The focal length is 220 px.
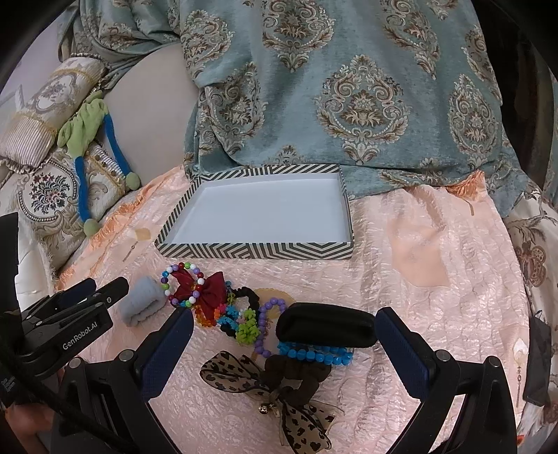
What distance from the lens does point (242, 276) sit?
30.5 centimetres

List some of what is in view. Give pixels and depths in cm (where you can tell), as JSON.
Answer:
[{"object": "grey band", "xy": [142, 304]}, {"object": "leopard-print bow scrunchie", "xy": [279, 392], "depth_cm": 16.8}]

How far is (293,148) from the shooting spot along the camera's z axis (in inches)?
18.37

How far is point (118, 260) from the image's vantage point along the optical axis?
1.236ft

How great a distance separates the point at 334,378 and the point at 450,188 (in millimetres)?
459

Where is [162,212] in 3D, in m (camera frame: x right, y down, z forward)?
(-0.293, -0.086, 0.471)

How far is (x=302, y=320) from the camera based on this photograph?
0.206 meters

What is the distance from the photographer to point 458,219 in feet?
0.965

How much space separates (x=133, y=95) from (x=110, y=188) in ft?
1.195

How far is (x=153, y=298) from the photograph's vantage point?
0.258 m

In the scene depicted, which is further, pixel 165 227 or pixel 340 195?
pixel 340 195

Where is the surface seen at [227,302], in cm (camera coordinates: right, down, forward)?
(-6.8, 6.9, 26.1)

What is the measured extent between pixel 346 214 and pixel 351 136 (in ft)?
0.682

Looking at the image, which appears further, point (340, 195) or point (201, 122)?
point (201, 122)

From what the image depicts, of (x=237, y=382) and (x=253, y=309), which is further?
(x=253, y=309)

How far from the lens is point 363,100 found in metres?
0.366

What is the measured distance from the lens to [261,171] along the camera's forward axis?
456 mm

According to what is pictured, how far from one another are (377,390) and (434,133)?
1.596ft
